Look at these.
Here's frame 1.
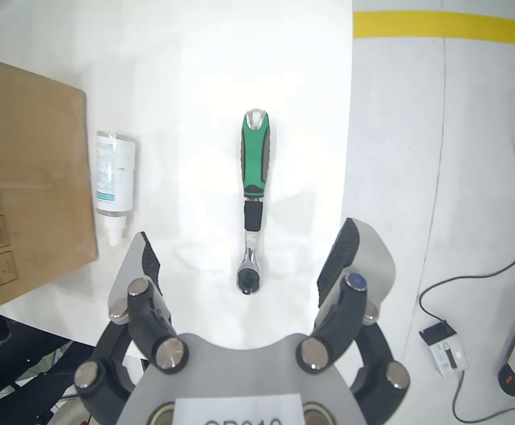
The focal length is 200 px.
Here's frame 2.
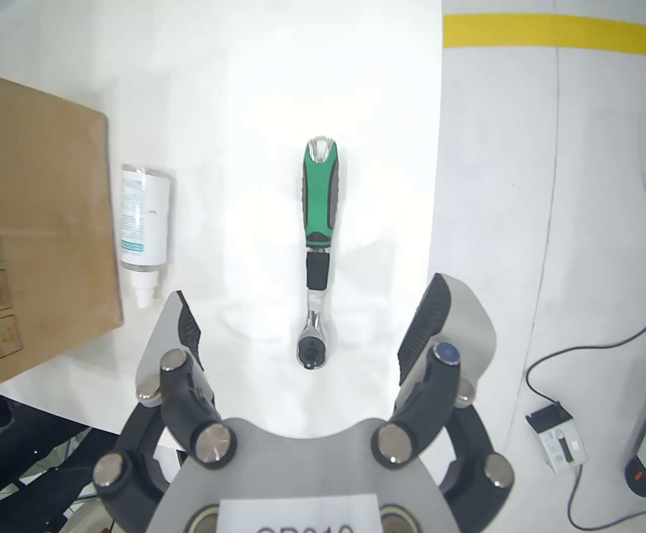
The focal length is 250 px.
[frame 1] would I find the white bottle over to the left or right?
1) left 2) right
1

